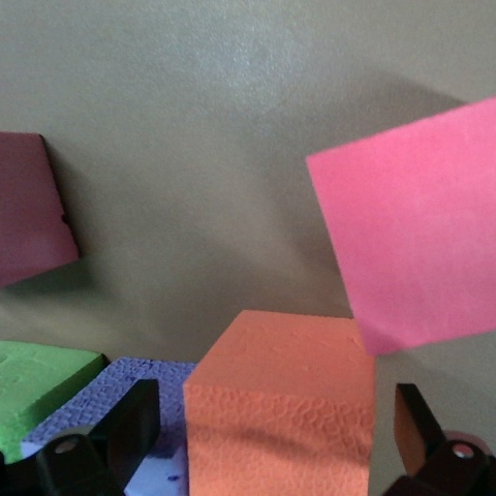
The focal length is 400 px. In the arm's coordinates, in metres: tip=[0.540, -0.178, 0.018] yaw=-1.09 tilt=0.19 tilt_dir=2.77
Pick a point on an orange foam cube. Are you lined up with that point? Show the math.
Orange foam cube: pixel (278, 413)
Where the gripper would land: (277, 403)
Error right in the picture: about 0.009 m
Error up in the picture: about 0.022 m (measured parallel to the ground, though from here the point appears below the landing spot)
Picture right, in the arm's axes = (cos(yaw), sin(yaw)) = (cos(-1.09), sin(-1.09)) = (0.462, -0.887)
Picture up, in the arm's axes = (-sin(yaw), cos(yaw)) = (0.887, 0.462)
Move = error right * picture right + error up * picture up = 0.009 * (0.462, -0.887) + 0.022 * (0.887, 0.462) = (0.024, 0.002) m
Goal = tip + move = (0.540, -0.178) + (0.024, 0.002) = (0.564, -0.176) m
Distance to move = sqrt(0.024^2 + 0.002^2) = 0.024 m
Lined up (within 0.02 m)? 0.024 >= 0.02, so no
